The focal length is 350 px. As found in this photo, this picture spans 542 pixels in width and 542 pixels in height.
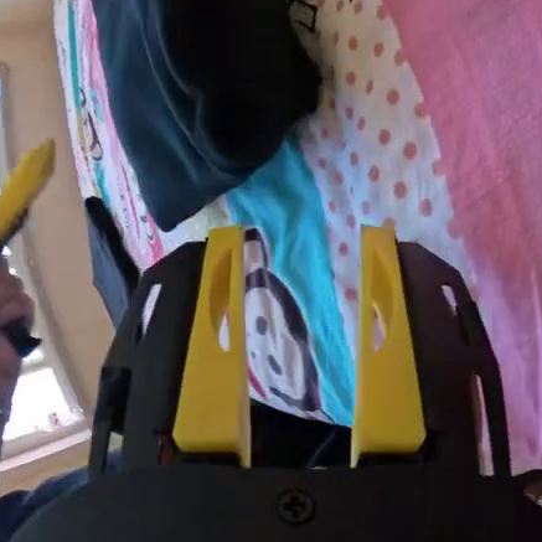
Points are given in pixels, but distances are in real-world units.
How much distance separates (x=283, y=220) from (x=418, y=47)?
0.506 feet

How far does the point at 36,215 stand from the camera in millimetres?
1394

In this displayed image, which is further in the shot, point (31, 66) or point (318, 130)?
point (31, 66)

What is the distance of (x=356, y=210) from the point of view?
20.0 centimetres

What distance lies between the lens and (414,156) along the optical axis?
15.7 cm

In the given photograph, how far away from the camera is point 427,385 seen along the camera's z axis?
0.069 metres

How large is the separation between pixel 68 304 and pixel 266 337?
1475mm

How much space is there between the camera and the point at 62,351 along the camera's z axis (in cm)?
145.2

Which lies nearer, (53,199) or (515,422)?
(515,422)

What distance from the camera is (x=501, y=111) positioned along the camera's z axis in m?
0.114

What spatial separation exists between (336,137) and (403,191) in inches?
2.40

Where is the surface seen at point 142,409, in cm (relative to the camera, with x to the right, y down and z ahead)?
(-2.7, 2.9, 6.9)

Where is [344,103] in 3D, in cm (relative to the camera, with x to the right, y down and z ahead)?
(4.2, -9.8, 18.9)

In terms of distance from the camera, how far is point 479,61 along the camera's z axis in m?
0.115

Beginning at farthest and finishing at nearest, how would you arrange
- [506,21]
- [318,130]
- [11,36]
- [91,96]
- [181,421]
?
[11,36]
[91,96]
[318,130]
[506,21]
[181,421]

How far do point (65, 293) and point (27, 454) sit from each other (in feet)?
2.613

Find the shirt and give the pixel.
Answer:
[204, 30]

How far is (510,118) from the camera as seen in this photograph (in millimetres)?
111
